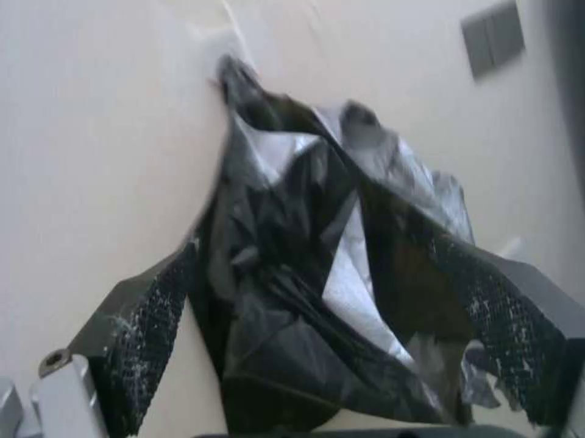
1. Find the real distance, not the image one, between the spot at (28, 311) and the spot at (94, 157).
11.9 centimeters or so.
2. how far the spot at (18, 50) from the spot at (569, 147)
About 78.4 centimeters.
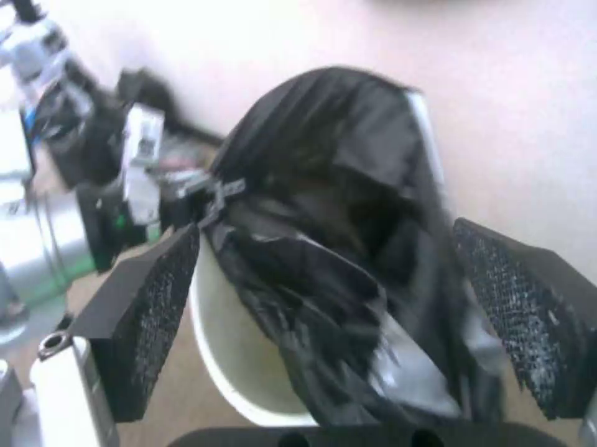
3. Find the real distance, not the image one, between the spot at (423, 25) and the spot at (532, 105).
17.1 centimeters or so.
4. how far the spot at (502, 161) from the spot at (582, 66)
About 14.4 centimeters.
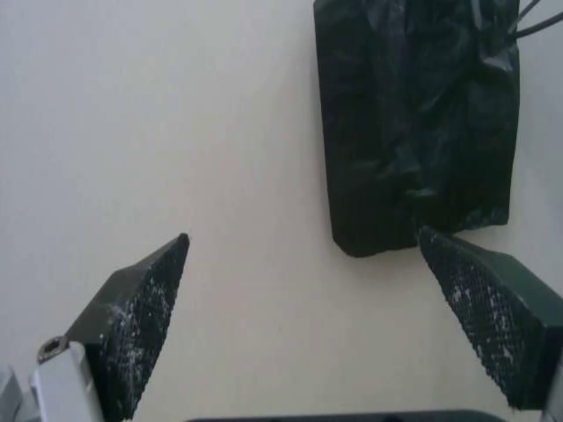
5. Find the real distance, not the image one, between the black pack @ (416, 122) and the spot at (282, 48).
21.9 centimeters or so.
6. how far the spot at (136, 241) from the spot at (523, 112)
About 66.4 centimeters.
